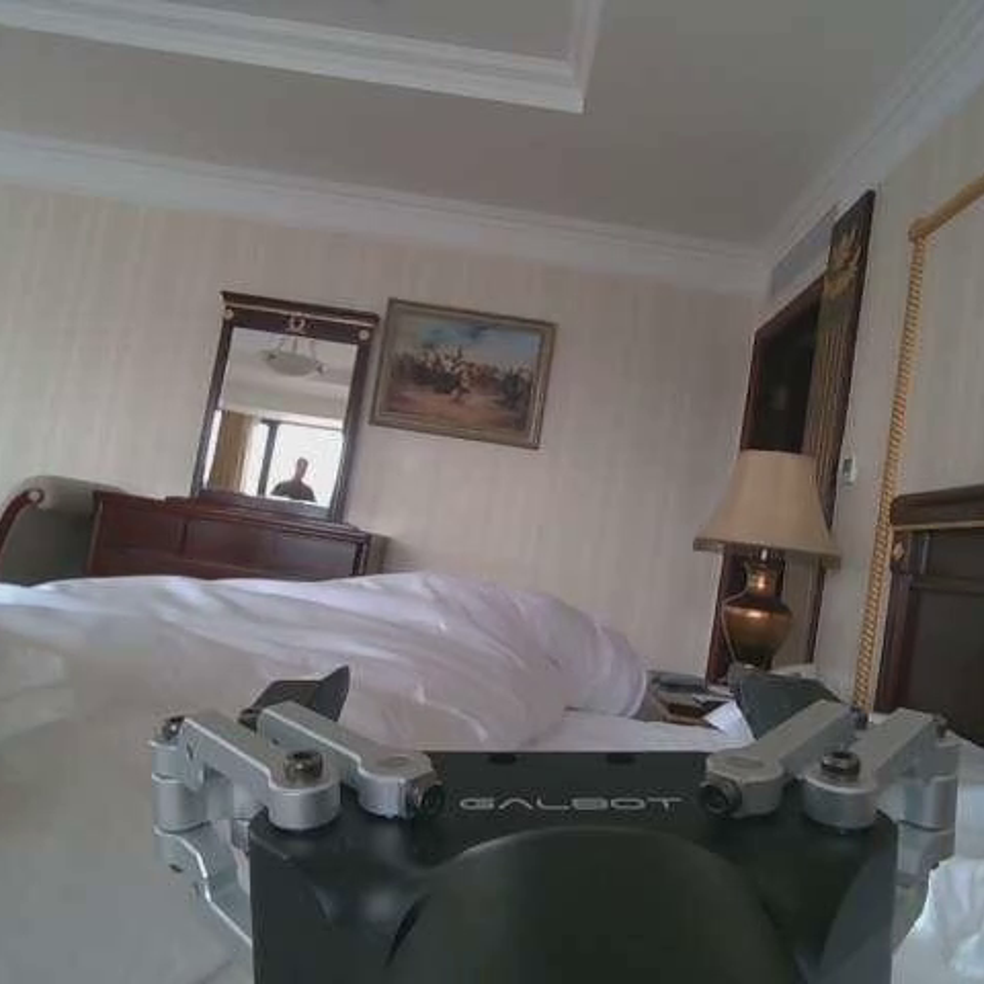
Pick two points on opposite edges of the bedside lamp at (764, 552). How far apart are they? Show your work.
Actual size ≈ 59.0 cm
Edge pixels: (724, 634), (811, 460)
Apparent size = √((811 - 724)² + (634 - 460)²) = 195 px
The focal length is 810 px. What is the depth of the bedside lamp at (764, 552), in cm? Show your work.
Depth = focal length × actual size / apparent size = 810 × 59.0 / 195 = 245.1 cm
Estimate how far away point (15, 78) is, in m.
3.267
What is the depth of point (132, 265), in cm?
383.4
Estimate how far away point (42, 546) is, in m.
3.219
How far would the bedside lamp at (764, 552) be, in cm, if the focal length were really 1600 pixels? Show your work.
Depth = focal length × actual size / apparent size = 1600 × 59.0 / 195 = 484.1 cm
